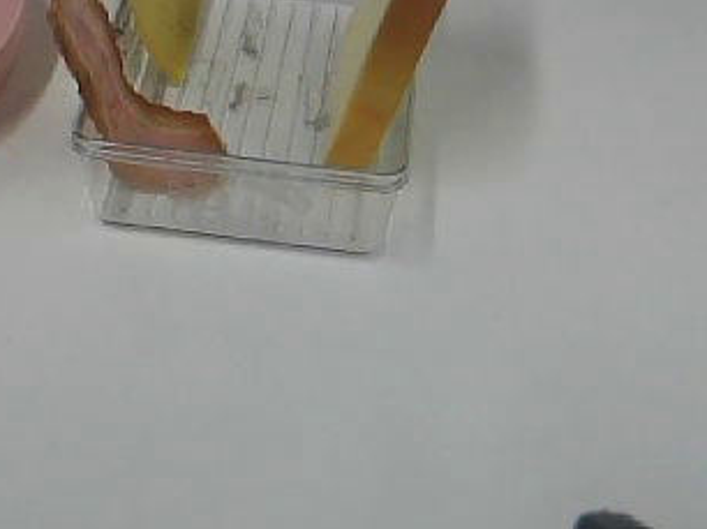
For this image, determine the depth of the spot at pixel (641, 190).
About 52.1 cm.
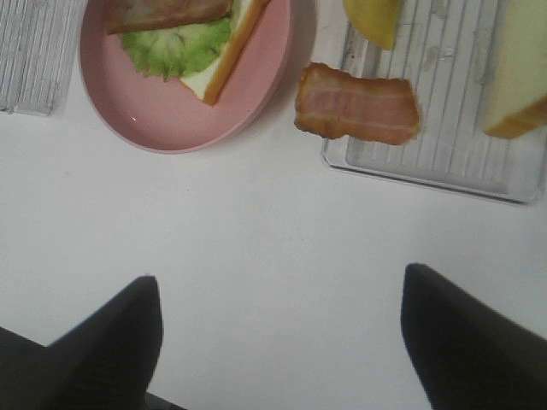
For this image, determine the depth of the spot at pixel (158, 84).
About 39.2 cm.
